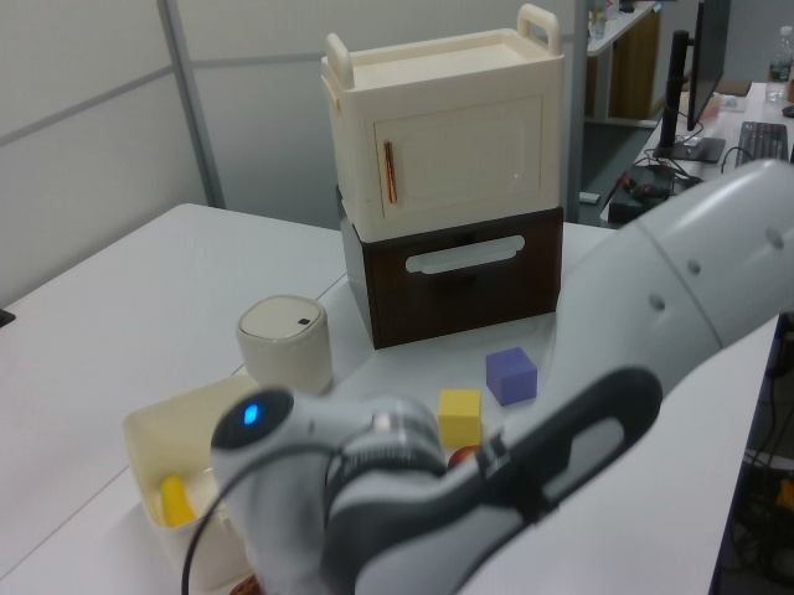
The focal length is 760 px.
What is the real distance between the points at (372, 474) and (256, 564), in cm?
15.3
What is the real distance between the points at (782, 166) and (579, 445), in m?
0.231
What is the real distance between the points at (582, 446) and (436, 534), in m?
0.110
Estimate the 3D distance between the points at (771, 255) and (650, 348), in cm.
9.6
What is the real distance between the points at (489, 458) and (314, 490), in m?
0.153
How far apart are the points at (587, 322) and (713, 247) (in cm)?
9.4
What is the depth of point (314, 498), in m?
0.575
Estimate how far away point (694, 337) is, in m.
0.502
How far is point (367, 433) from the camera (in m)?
0.570
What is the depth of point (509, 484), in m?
0.485
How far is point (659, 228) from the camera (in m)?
0.513
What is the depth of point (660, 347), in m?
0.496
